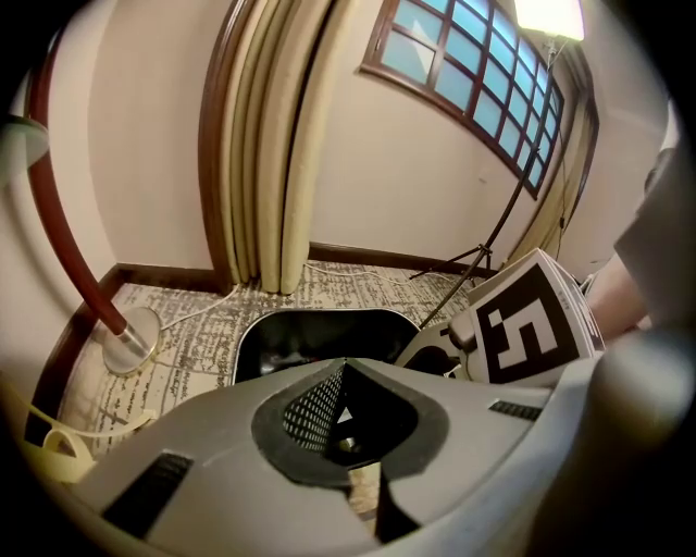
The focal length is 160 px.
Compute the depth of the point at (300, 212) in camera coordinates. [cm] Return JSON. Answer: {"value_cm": 46.7}
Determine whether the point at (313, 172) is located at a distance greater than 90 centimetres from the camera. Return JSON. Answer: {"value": false}
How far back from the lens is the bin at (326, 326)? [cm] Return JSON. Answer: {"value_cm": 28.2}
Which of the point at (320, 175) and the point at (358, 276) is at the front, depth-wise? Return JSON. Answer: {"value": "point at (320, 175)"}
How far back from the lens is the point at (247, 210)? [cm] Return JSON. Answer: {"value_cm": 48.1}
